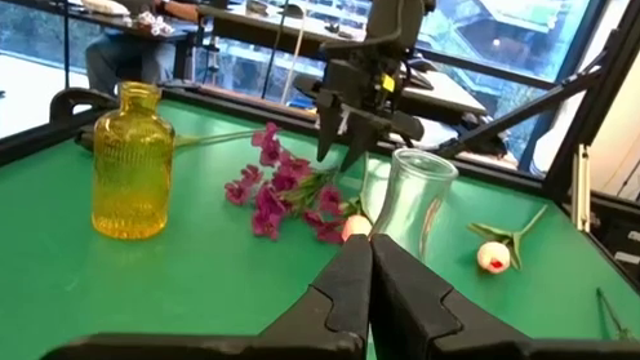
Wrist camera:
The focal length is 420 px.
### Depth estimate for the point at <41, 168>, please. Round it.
47 centimeters.

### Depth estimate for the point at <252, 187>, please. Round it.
53 centimeters.

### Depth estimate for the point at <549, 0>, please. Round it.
307 centimeters.

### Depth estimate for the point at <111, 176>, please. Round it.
36 centimeters.

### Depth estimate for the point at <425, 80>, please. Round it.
124 centimeters.

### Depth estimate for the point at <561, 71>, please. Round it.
323 centimeters.

